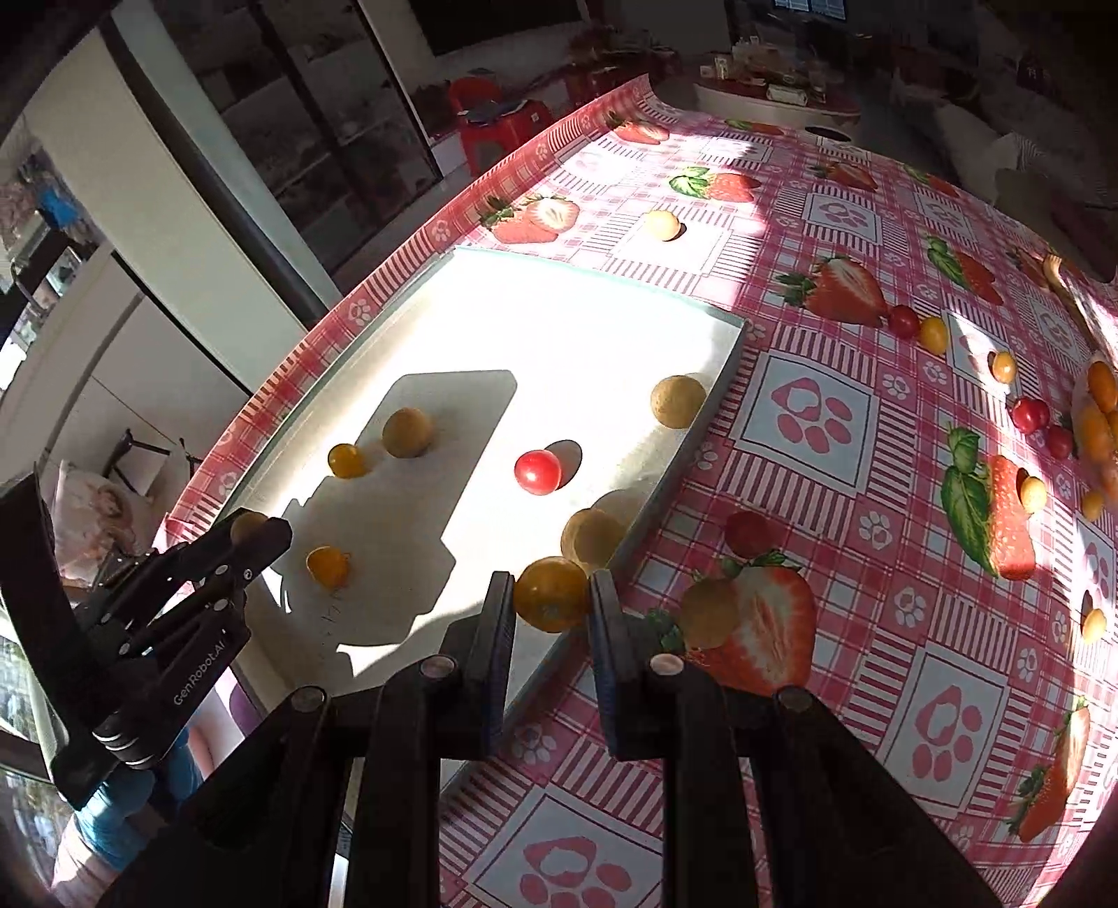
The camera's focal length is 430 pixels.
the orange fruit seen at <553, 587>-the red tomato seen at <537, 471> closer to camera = the orange fruit
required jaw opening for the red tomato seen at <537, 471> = 0.8in
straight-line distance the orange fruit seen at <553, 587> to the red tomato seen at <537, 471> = 3.1in
